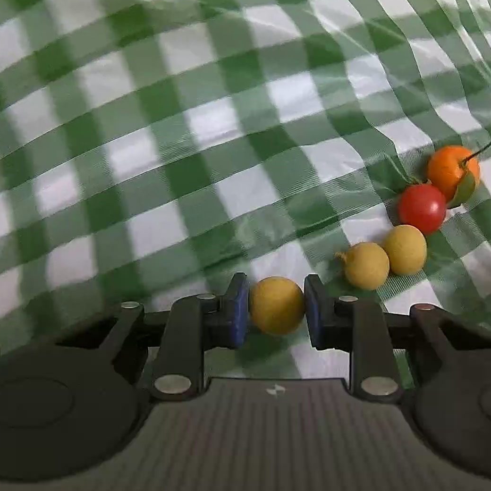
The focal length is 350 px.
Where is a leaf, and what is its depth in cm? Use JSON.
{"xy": [464, 189], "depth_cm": 20.5}
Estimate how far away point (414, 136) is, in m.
0.243
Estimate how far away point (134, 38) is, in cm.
20.4
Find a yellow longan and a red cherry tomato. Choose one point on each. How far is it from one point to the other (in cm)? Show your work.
Yellow longan: at (277, 305), depth: about 12.7 cm
Red cherry tomato: at (422, 208), depth: about 20.0 cm
Difference across the image: about 9.4 cm
Depth difference = 20.0 - 12.7 = 7.3 cm
Straight-line distance = sqrt(difference across the image^2 + depth difference^2) = sqrt(9.4^2 + 7.3^2) = 11.9 cm
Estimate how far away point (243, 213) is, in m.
0.211
